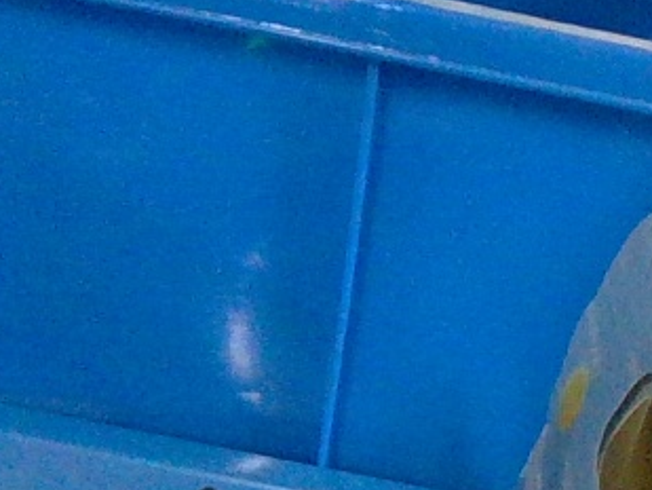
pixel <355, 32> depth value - 201 mm
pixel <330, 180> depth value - 219 mm
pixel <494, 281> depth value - 221 mm
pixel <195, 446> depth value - 271 mm
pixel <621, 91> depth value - 193 mm
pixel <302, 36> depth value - 202 mm
